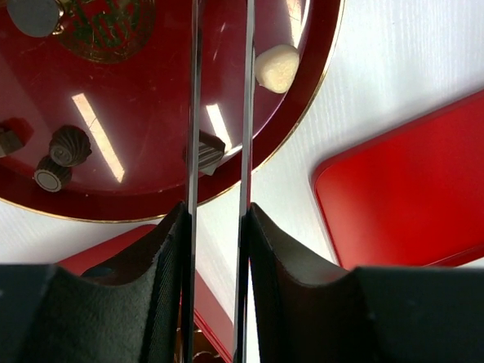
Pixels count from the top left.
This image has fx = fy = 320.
**how far till the fingertips are even with the round plate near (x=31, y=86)
Report lengths in cm. Round it. Tell me briefly.**
Roughly 10cm.

**How much left-right adjustment before the fingers are lined up with the round plate, in cm? Round it. Tell me briefly.**
13cm to the left.

